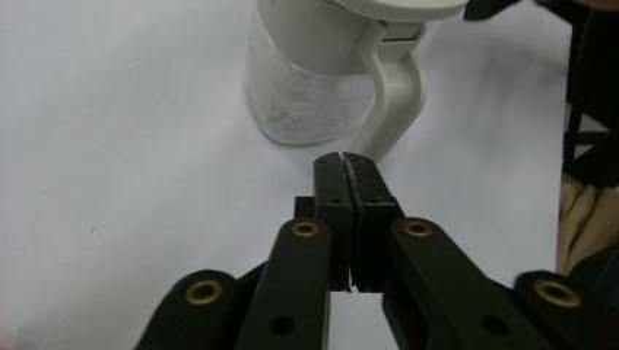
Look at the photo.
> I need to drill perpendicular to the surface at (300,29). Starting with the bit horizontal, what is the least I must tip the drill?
Roughly 0 degrees
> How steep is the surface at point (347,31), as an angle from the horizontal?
Roughly 87 degrees
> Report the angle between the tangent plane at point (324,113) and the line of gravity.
Roughly 7 degrees
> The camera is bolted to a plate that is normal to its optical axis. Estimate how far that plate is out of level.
Roughly 30 degrees
